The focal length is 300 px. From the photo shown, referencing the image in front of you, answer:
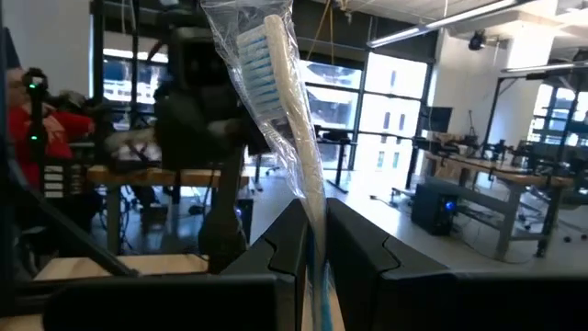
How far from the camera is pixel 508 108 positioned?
3.575m

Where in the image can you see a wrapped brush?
(289, 138)

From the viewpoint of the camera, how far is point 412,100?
499.6 cm

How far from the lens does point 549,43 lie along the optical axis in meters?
4.399

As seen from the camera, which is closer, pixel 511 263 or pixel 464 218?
pixel 511 263

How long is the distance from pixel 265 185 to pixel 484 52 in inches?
156.95

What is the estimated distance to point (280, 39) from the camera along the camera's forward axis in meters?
0.103

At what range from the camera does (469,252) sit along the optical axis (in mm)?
2881

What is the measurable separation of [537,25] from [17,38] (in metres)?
6.561

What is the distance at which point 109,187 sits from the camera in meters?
1.421

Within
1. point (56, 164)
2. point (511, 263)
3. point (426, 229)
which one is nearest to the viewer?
point (56, 164)

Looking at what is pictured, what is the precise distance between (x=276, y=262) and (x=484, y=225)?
12.384 feet

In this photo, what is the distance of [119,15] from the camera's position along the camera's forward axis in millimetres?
3230

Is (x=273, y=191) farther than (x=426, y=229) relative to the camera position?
Yes

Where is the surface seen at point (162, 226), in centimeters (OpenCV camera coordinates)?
(-104.8, 51.4, 240.4)

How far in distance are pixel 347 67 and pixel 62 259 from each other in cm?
460.6

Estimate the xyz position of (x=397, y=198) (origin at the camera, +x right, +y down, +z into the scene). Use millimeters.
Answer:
(1464, 491, 4162)

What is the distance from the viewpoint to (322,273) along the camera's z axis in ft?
0.308
